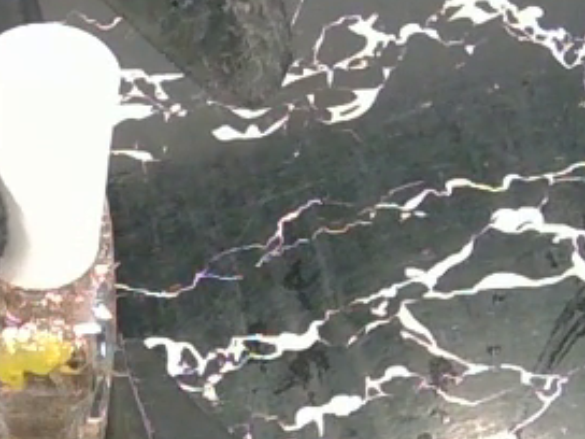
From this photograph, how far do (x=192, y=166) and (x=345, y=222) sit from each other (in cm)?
7.6

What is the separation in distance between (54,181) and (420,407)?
0.34m

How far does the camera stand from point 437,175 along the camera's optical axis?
449 mm

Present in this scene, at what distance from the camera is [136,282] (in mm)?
436

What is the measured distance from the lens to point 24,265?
0.11 metres

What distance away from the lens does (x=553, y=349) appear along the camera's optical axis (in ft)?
1.39

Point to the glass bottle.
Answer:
(41, 381)

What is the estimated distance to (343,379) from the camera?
0.42 meters

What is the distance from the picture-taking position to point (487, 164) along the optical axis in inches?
17.72

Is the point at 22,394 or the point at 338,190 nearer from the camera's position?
the point at 22,394

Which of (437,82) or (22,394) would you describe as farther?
(437,82)

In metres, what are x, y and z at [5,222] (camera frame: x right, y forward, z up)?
(-0.032, 0.102, 0.000)

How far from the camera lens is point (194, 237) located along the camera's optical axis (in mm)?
442

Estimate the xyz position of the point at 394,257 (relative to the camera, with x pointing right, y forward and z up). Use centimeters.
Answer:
(4.2, 43.8, -1.7)

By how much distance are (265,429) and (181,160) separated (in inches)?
5.24

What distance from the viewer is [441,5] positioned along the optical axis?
18.73 inches

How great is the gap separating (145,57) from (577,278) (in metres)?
0.22
